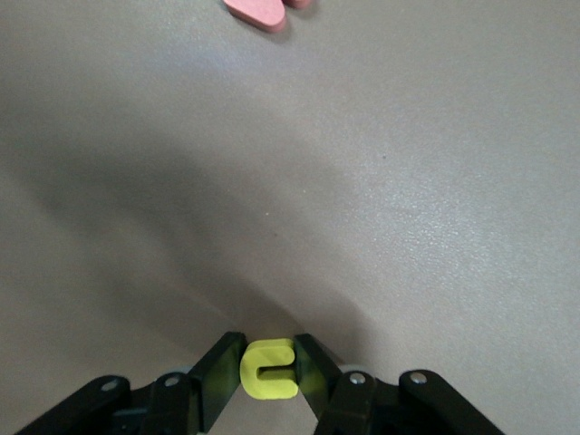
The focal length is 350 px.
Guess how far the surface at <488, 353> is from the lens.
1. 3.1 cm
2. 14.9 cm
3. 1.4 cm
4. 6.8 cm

2. 14.9 cm

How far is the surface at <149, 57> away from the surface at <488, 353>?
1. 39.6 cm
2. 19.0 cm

2. 19.0 cm

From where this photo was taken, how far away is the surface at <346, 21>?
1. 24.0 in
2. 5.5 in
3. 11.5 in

2. 5.5 in

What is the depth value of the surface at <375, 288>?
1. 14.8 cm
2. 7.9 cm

1. 14.8 cm

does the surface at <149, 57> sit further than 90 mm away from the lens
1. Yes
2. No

1. Yes

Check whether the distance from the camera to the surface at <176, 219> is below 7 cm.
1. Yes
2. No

2. No

